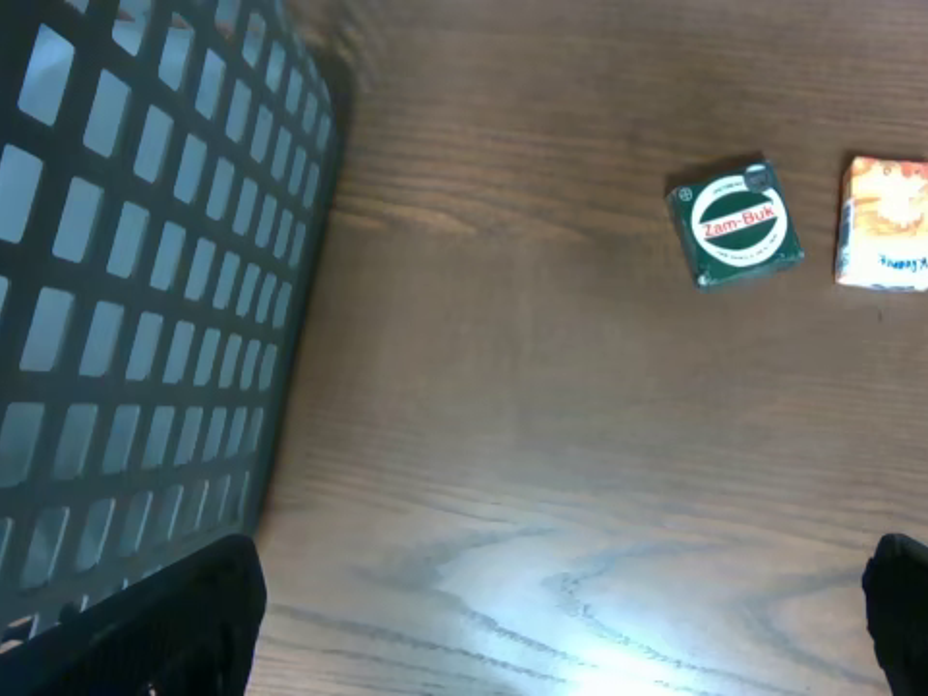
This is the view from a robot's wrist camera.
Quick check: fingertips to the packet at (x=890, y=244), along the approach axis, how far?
~28.2 cm
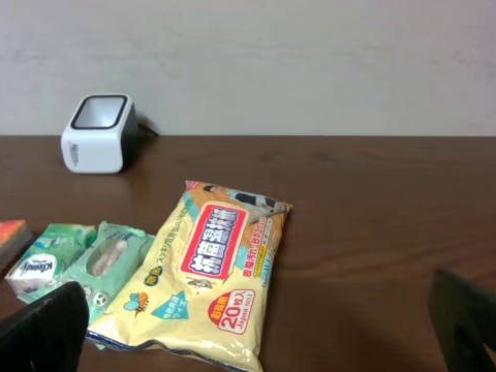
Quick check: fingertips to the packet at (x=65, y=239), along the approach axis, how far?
~19.6 cm
